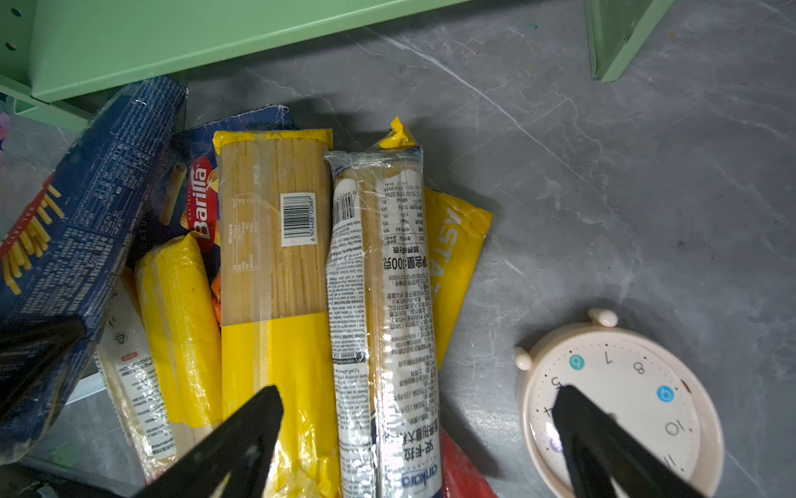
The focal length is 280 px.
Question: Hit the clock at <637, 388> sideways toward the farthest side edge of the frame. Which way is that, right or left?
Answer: left

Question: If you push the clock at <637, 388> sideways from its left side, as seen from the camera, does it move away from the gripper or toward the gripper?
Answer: away from the gripper

